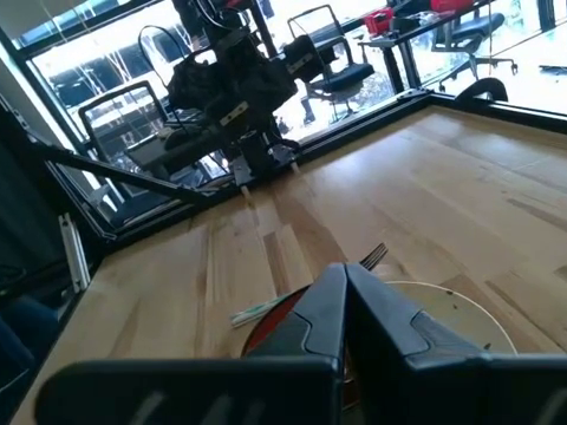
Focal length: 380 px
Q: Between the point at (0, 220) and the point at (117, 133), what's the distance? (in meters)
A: It comes to 2.599 meters.
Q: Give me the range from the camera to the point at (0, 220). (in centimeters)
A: I'd estimate 81.7 centimeters.
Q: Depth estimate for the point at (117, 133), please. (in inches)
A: Maybe 126.5 inches.
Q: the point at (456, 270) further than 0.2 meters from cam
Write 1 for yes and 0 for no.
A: 1
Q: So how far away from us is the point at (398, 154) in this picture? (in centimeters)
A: Around 62.3 centimeters.
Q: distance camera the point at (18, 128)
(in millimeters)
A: 673 millimeters, roughly.
